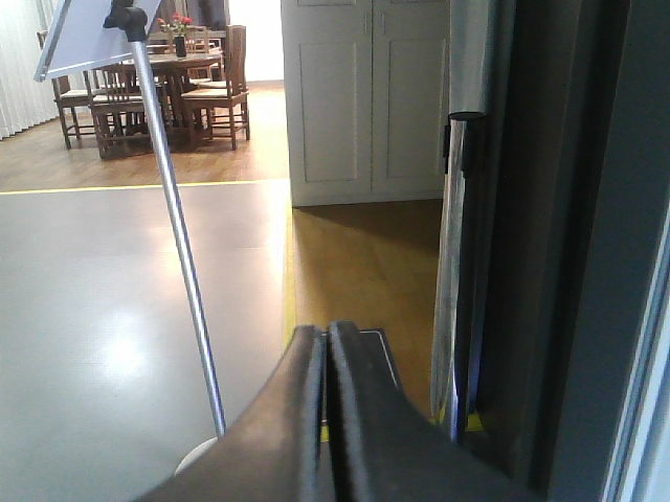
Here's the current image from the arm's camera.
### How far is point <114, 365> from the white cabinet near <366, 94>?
~1.899 meters.

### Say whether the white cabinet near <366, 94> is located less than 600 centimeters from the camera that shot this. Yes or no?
Yes.

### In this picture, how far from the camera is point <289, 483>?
~0.061 meters.

